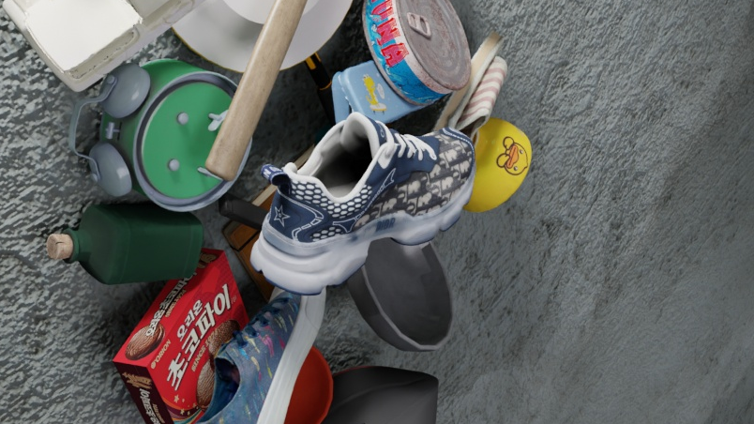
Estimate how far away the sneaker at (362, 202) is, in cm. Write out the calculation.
Edges: (252, 252), (473, 147)
Physical size parallel to the image plane ≈ 22.4 cm
Apparent size = √((473 − 252)² + (252 − 147)²) = 245 px
Focal length ≈ 860 px
Distance from the camera = focal length × physical size ÷ apparent size = 860 × 22.4 ÷ 245 = 78.6 cm
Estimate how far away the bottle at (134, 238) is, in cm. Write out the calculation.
Edges: (46, 245), (203, 242)
Physical size parallel to the image plane ≈ 13.6 cm
Apparent size = √((203 − 46)² + (245 − 242)²) = 157 px
Distance from the camera = focal length × physical size ÷ apparent size = 860 × 13.6 ÷ 157 = 74.5 cm
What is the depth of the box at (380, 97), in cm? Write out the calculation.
Edges: (333, 106), (425, 106)
Physical size parallel to the image plane ≈ 9.5 cm
Apparent size = 425 − 333 = 92 px
Distance from the camera = focal length × physical size ÷ apparent size = 860 × 9.5 ÷ 92 = 88.8 cm
